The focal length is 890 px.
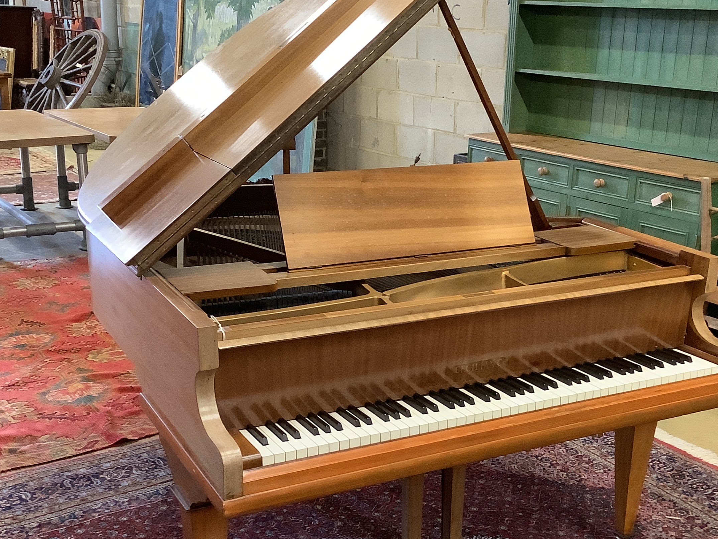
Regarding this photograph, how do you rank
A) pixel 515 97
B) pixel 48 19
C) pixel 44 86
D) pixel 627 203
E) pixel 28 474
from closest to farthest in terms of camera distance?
pixel 28 474 < pixel 627 203 < pixel 515 97 < pixel 44 86 < pixel 48 19

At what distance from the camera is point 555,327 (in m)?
2.05

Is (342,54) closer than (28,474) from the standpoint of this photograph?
Yes

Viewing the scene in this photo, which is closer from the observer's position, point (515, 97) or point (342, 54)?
point (342, 54)

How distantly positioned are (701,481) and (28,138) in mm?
3976

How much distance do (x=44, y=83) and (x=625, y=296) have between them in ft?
20.7

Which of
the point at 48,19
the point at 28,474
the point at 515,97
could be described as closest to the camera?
the point at 28,474

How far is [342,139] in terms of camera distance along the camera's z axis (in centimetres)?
710

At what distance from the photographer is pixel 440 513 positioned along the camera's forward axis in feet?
8.95

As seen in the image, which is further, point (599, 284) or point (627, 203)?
point (627, 203)

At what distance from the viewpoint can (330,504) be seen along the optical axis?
9.10 feet

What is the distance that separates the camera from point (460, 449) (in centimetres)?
183

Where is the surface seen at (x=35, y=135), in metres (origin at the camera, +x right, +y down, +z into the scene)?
(-1.82, -0.75, 5.15)

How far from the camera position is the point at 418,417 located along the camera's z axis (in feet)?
6.03

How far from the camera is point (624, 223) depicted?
4115 millimetres

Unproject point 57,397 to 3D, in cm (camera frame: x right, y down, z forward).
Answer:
(-119, 51, 356)

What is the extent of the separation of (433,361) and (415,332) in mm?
95

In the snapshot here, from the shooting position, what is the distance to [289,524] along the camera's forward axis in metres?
2.67

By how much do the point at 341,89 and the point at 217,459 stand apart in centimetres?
78

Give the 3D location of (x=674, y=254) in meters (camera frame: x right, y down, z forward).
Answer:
(0.81, -0.04, 2.27)

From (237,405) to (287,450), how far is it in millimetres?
147

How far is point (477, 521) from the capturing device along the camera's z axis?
8.75 ft

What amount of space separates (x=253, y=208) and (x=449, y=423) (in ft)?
3.69
